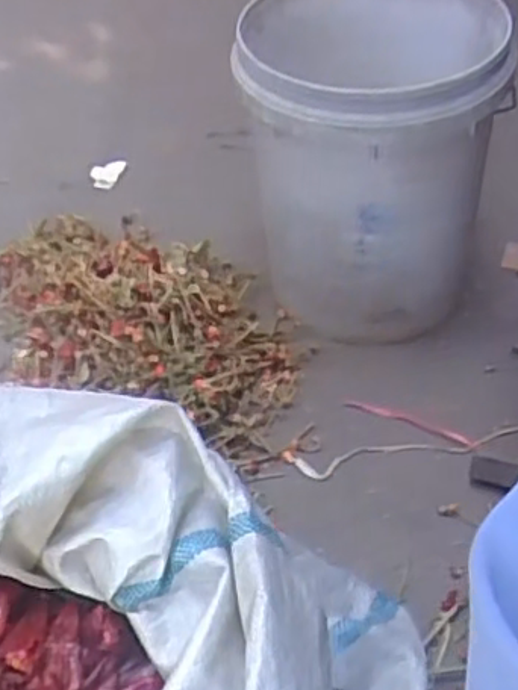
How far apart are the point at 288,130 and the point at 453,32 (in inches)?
10.30

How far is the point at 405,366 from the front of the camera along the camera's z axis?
3.554 ft

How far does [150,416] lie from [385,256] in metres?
0.46

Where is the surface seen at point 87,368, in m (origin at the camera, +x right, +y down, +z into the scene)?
(-0.199, 0.028, 1.014)

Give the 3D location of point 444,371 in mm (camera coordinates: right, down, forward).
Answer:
(231, 33, 1071)

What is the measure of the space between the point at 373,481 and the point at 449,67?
0.49m

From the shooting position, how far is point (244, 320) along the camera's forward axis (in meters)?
1.10

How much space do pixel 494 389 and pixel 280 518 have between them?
320 millimetres

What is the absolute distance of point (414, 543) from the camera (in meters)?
0.90

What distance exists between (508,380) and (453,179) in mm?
261

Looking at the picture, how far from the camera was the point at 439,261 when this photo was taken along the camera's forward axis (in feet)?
3.43

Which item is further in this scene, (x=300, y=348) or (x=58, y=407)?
(x=300, y=348)

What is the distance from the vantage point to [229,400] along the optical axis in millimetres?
992

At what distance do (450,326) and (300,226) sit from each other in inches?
10.04

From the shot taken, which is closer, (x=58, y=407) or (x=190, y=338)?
(x=58, y=407)

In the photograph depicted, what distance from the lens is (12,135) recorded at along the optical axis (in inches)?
60.49

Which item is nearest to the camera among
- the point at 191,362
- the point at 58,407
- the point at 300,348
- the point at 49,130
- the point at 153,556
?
the point at 153,556

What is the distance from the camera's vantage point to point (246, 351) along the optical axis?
1.06m

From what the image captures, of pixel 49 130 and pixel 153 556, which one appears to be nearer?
pixel 153 556

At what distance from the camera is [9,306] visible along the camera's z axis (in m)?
1.18

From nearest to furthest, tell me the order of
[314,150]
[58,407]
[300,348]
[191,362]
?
[58,407]
[314,150]
[191,362]
[300,348]

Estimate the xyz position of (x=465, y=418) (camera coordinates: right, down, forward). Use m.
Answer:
(0.246, 0.088, 1.018)

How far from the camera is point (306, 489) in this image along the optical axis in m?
0.96
